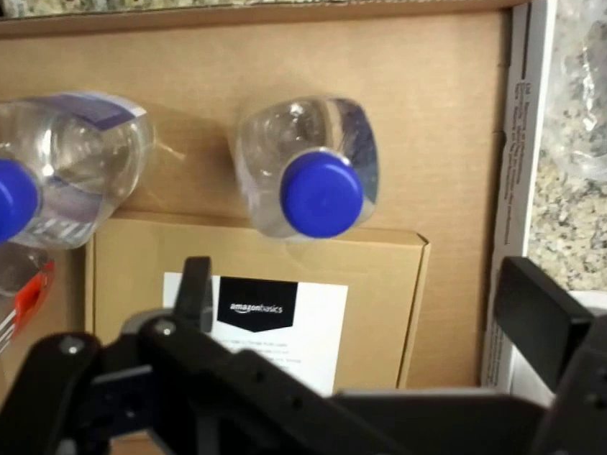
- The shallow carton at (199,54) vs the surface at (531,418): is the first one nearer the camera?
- nope
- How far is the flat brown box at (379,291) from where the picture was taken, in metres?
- Its depth is about 0.379 metres.
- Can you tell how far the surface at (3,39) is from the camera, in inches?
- 12.9 inches from the camera.
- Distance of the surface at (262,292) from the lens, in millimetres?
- The camera is 370 millimetres from the surface at (262,292).
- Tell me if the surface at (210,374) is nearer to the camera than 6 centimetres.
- nope
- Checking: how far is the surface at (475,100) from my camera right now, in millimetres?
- I'd estimate 371 millimetres.
